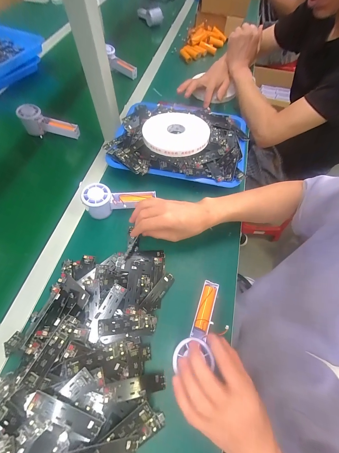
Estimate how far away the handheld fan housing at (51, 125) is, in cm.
53.8
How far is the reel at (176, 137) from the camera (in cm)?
45.5
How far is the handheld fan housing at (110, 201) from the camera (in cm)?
42.8
